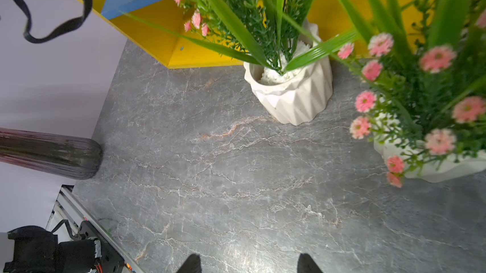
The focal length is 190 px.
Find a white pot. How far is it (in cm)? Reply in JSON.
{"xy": [294, 101], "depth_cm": 20.4}
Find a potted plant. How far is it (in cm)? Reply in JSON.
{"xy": [438, 106], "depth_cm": 9.9}
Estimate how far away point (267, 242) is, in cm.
24.4
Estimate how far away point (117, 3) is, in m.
0.279
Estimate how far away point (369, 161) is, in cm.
20.9
